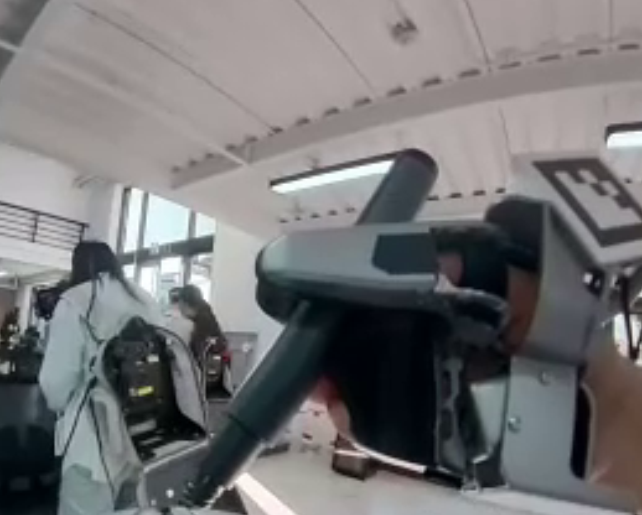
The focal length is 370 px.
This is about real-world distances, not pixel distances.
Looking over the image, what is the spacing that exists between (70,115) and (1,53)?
83.9cm

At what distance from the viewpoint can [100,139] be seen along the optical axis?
116.11 inches

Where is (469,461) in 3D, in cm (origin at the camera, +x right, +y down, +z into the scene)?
(7.5, 9.0, 16.9)

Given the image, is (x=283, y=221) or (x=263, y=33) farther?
(x=283, y=221)

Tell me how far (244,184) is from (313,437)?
3.16 m

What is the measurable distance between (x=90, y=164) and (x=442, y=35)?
2822mm

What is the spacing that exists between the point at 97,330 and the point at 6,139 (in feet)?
8.39

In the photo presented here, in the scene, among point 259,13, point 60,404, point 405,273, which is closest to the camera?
point 405,273

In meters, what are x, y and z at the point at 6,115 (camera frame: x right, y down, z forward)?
(-2.260, -1.258, 2.176)

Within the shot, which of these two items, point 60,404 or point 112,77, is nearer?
point 60,404

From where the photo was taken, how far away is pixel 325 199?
4584 millimetres

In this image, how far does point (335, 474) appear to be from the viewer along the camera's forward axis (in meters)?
3.80

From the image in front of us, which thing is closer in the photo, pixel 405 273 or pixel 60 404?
pixel 405 273

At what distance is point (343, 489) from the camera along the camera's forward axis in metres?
3.37

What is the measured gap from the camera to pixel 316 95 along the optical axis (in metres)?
2.71

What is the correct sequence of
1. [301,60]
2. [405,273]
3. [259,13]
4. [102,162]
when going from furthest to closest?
1. [102,162]
2. [301,60]
3. [259,13]
4. [405,273]

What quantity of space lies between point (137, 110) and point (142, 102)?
0.17 metres

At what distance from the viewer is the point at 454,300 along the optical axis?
16.8 cm

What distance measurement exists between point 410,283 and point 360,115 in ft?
9.34

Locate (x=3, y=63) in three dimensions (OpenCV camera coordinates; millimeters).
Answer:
(-1895, -1435, 1796)

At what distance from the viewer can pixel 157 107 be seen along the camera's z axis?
8.700 feet

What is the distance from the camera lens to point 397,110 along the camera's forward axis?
2688mm

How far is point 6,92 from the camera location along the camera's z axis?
5.952 ft
